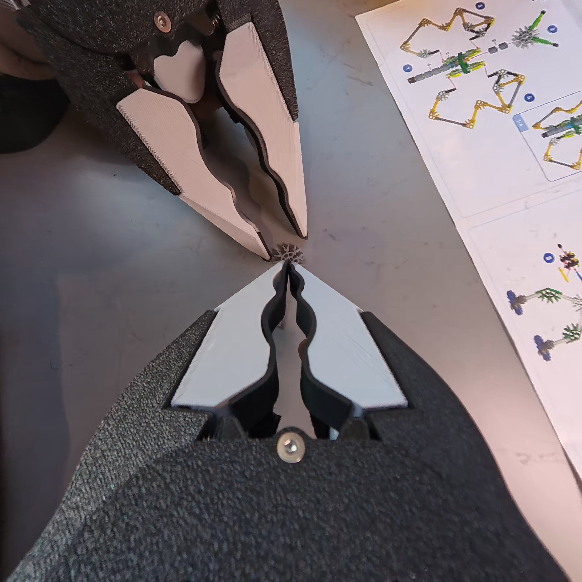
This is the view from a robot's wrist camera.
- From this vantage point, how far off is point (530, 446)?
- ~14.5 cm
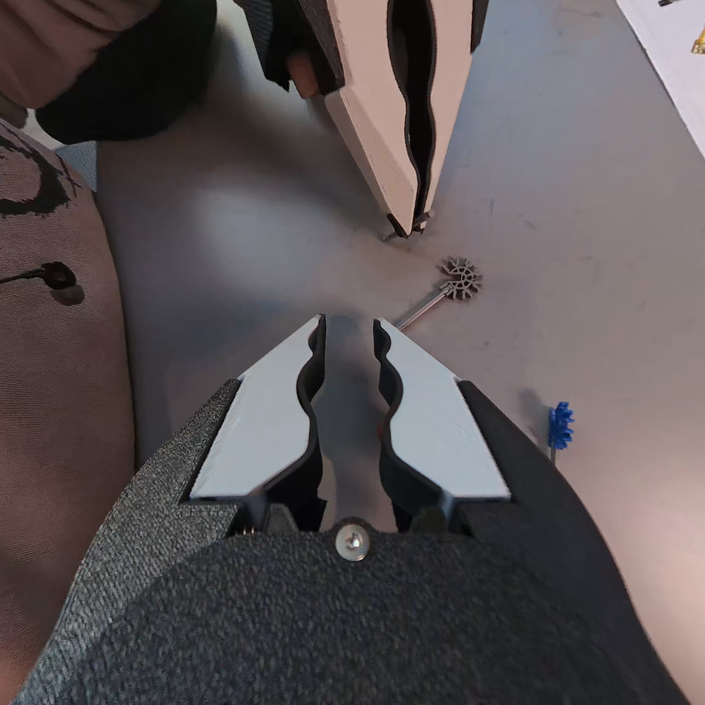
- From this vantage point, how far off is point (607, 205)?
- ~14.8 cm
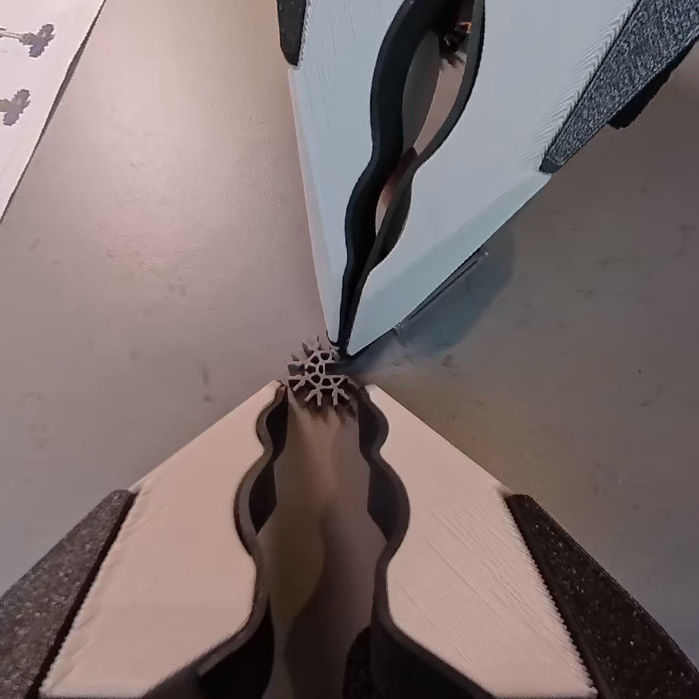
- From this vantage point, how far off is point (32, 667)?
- ~5.8 cm
